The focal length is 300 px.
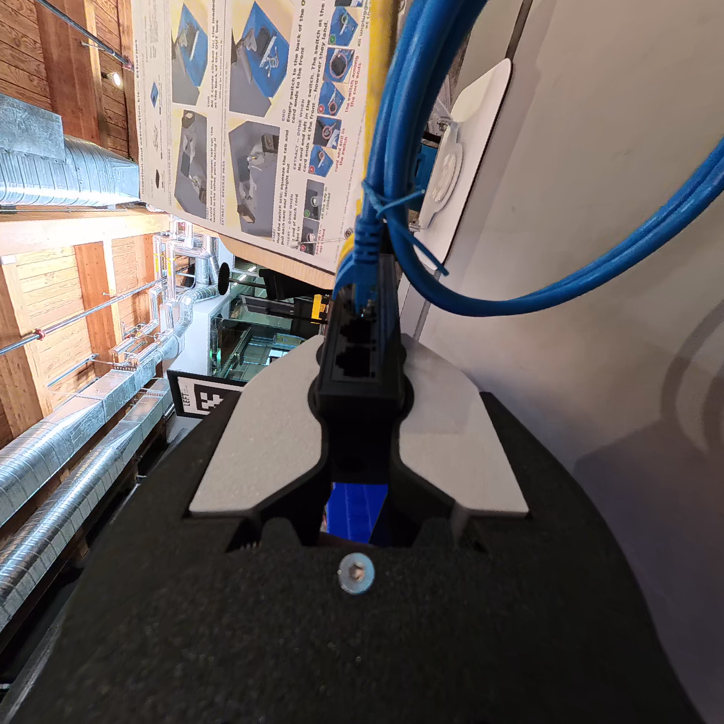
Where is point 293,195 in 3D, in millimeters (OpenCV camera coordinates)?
(-84, -204, 372)

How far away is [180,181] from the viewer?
450 mm

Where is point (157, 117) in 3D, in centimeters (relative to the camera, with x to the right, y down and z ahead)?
(-30.1, -36.0, 44.7)

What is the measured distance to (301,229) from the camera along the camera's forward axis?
0.384m

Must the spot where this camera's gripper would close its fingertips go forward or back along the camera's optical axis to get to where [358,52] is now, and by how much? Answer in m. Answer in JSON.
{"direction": "forward", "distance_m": 0.154}

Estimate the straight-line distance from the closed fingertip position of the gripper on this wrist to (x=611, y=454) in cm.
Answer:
14.7

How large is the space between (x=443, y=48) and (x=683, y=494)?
0.184m

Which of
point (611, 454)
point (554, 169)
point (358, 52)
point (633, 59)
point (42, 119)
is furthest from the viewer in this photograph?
point (42, 119)

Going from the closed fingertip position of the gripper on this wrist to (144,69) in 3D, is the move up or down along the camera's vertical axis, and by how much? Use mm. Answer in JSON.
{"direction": "up", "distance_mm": 418}

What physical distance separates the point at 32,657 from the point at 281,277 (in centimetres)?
457.4

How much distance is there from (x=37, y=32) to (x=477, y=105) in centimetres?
451.5

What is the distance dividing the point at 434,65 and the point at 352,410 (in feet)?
0.263

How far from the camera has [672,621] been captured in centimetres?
12.7

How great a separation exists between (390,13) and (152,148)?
58.0 centimetres

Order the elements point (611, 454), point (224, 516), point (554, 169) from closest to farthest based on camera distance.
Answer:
point (224, 516) < point (611, 454) < point (554, 169)

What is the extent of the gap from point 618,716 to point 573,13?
40.3 centimetres

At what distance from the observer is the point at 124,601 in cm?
4.9

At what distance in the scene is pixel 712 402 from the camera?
0.411 feet

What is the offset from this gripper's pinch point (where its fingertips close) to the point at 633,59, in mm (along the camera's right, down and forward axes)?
(166, -174, 41)

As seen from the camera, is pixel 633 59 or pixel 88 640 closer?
pixel 88 640

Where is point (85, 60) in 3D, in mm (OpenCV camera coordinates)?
(-2529, -2754, 2778)

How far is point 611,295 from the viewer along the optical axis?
0.174 metres

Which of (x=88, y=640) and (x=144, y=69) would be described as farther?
(x=144, y=69)

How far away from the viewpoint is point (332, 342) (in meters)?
0.095

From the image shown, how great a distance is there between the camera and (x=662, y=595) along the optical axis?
0.131m

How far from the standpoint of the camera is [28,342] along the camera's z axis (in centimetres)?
246.1

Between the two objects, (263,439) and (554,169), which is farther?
(554,169)
